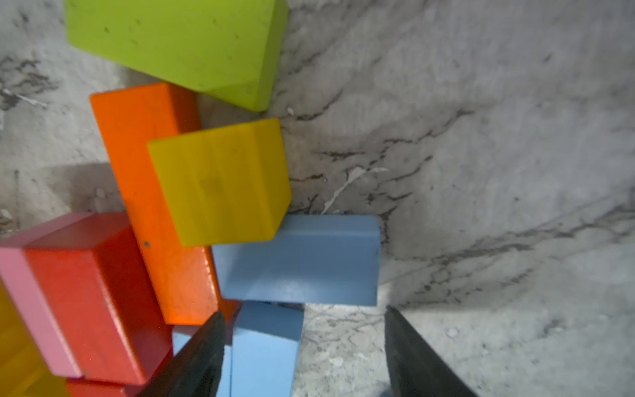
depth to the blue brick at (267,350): 0.098 m
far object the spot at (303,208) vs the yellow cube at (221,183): the spot at (303,208)
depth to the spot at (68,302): 0.079 m
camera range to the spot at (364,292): 0.082 m
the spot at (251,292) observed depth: 0.088 m
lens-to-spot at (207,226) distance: 0.062 m
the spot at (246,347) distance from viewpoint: 0.098 m
